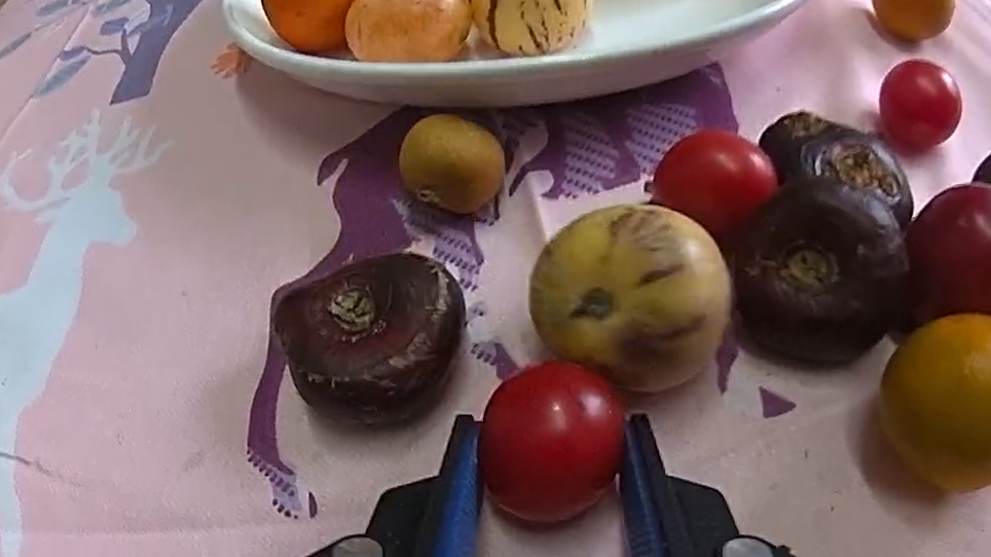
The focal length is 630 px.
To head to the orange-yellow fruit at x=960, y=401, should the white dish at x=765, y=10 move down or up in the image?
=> down
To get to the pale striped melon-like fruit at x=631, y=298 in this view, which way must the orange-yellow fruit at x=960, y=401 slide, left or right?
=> left
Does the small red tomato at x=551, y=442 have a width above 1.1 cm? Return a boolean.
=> true
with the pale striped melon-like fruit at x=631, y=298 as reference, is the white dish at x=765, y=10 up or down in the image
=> up
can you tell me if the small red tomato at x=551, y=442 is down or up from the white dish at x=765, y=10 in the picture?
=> down
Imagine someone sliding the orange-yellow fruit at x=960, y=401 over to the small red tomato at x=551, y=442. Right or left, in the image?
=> left
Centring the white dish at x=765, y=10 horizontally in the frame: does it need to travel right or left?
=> left
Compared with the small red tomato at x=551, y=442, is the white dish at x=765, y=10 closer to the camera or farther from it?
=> farther
